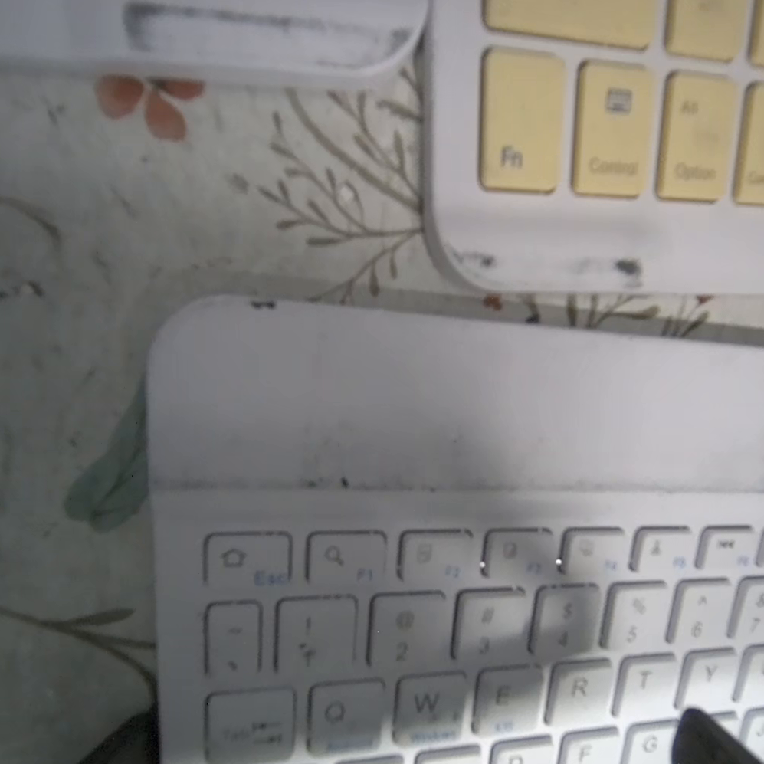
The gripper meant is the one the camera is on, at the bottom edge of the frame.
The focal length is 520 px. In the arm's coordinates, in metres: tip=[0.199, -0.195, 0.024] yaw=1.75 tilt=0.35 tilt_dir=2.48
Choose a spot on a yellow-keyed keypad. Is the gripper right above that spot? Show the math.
Yellow-keyed keypad: at (698, 134)
Where the gripper would land: (404, 711)
Gap right in the image ≈ 0.054 m
Gap up in the image ≈ 0.100 m
Image right, in the arm's axes = (cos(yaw), sin(yaw)) = (cos(1.75), sin(1.75)) = (-0.178, 0.984)
Image up, in the arm's axes = (-sin(yaw), cos(yaw)) = (-0.984, -0.178)
Move = gap right × image right + gap up × image up = 0.054 × (-0.178, 0.984) + 0.100 × (-0.984, -0.178) = (-0.108, 0.035) m
Goal = tip + move = (0.199, -0.195) + (-0.108, 0.035) = (0.091, -0.160) m
Length of the move = √((-0.108)² + 0.035²) = 0.114 m
Lined up (within 0.02 m)? 0.114 ≥ 0.02, so no
